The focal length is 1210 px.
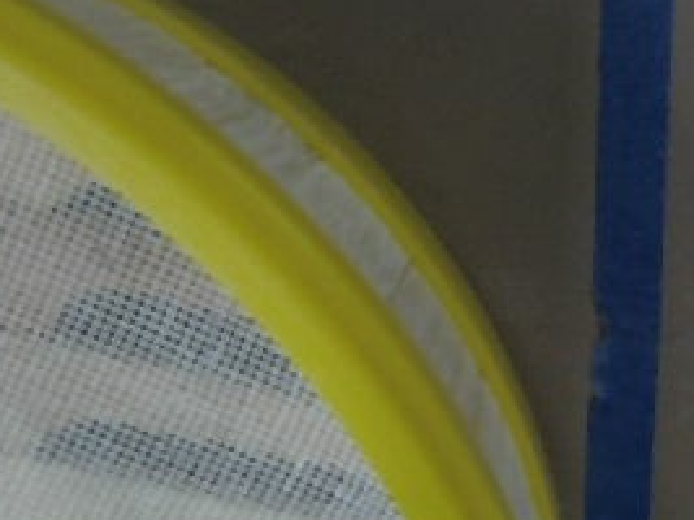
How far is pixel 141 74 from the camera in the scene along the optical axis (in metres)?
0.12

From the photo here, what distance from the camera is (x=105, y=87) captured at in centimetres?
11.5

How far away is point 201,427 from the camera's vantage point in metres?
0.15

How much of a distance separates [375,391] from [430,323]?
1.8 centimetres

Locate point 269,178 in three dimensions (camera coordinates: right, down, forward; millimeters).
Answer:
(-7, -8, 119)

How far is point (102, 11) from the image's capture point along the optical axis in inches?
5.11

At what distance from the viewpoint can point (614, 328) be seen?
171 mm

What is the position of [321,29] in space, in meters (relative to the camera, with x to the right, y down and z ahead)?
(-0.003, -0.031, 0.170)

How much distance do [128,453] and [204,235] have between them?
0.168 ft

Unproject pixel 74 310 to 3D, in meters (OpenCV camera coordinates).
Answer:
(-0.033, 0.006, 0.152)

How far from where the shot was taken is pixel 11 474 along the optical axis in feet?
0.52

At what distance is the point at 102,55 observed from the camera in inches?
4.61

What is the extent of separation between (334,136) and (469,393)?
4.5 cm

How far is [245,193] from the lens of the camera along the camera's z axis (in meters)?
0.12

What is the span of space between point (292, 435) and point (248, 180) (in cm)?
4.4

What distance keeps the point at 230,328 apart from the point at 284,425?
1.3cm

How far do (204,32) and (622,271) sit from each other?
0.07 metres

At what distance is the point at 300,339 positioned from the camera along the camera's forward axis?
0.11 metres
